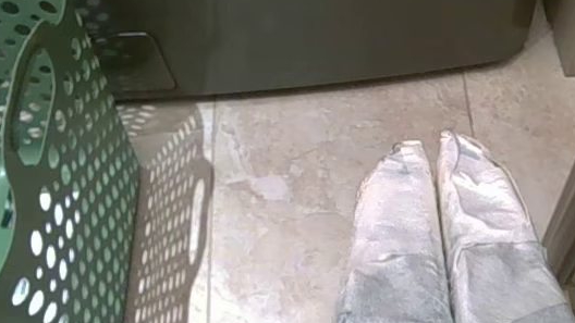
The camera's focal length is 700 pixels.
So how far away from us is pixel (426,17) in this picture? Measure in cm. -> about 82 cm
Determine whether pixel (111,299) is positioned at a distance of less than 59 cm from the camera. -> no
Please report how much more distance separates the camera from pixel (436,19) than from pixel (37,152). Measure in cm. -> about 17 cm
